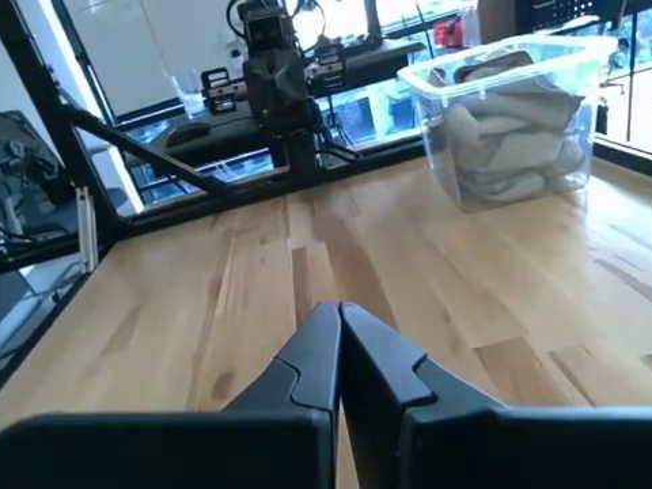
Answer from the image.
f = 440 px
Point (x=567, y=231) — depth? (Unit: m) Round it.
0.44 metres
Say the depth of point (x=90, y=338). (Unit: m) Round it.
0.48 metres
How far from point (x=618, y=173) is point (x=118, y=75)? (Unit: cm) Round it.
343 centimetres
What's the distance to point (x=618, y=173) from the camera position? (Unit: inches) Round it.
21 inches
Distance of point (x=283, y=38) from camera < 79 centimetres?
yep
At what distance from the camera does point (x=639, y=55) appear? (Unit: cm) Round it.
300 centimetres
